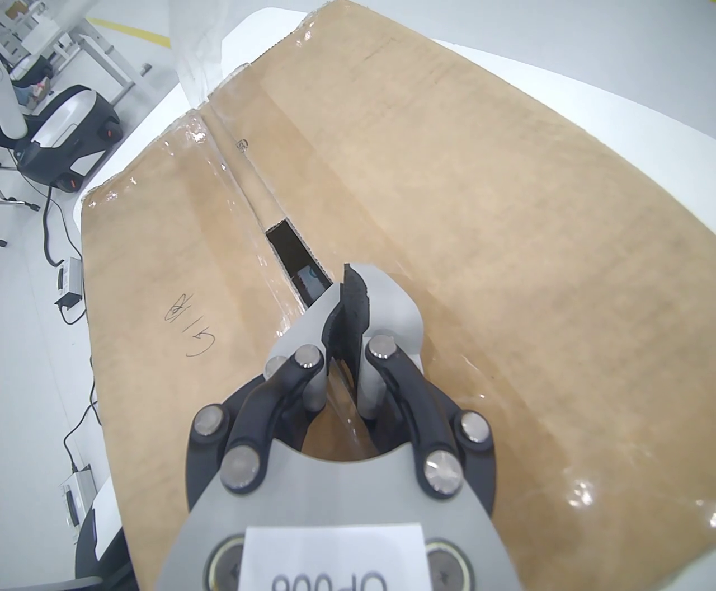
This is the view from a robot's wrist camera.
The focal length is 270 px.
### depth from camera for pixel <564, 204>
[A] 0.546 m
[B] 0.101 m
[C] 0.312 m
[D] 0.178 m
[B] 0.101 m

### How far apart, point to point, are pixel <272, 385> and pixel <382, 353>?
[A] 0.012 m
[B] 0.033 m
[C] 0.020 m
[D] 0.054 m
[B] 0.033 m

### Along the viewing direction, how far away is pixel <272, 385>?
[A] 0.145 m
[B] 0.074 m
[B] 0.074 m

### distance pixel <493, 240> and pixel <615, 271>
[A] 0.044 m
[B] 0.079 m
[C] 0.142 m
[A] 0.044 m

### Find the distance between pixel <615, 271> and the camera.
[A] 0.181 m
[B] 0.091 m
[B] 0.091 m

### Length of the straight line joining pixel <564, 204> and pixel <173, 385>?
[A] 0.119 m
[B] 0.199 m
[C] 0.071 m
[B] 0.199 m

### Along the viewing direction, how far away is pixel <550, 266>?
[A] 0.100 m
[B] 0.157 m
[A] 0.100 m

### camera to pixel <493, 240> longer than camera to pixel <173, 385>?
[A] No
[B] Yes
[A] No

